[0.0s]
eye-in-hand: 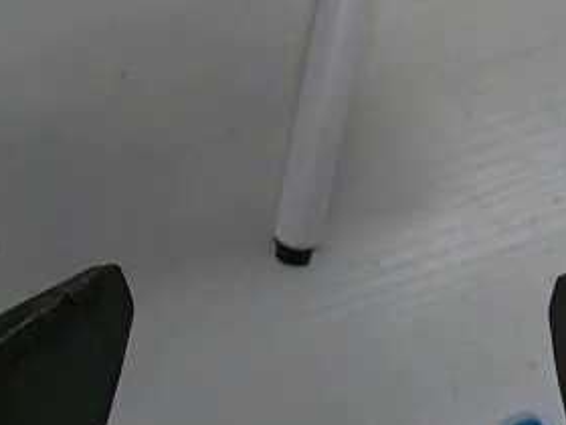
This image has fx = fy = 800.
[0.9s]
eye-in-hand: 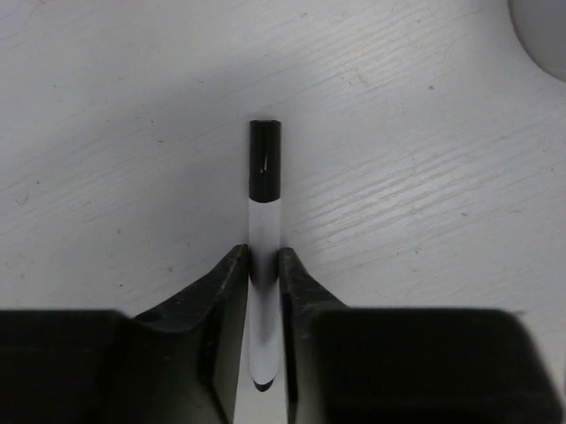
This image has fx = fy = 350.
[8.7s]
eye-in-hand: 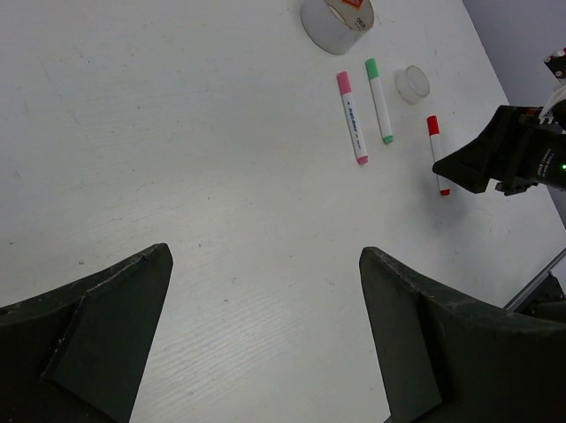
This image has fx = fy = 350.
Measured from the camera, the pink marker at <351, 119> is 0.433 m away.
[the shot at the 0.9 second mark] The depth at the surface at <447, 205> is 0.144 m.
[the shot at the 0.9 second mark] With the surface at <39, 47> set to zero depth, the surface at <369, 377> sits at -0.094 m.
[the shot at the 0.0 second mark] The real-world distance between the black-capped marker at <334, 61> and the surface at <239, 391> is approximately 0.100 m.
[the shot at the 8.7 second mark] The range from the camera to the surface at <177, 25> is 0.352 m.
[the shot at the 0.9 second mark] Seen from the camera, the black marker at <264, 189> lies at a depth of 0.133 m.
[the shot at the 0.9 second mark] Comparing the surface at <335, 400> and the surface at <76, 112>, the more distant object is the surface at <76, 112>.
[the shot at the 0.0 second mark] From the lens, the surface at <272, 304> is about 0.231 m away.
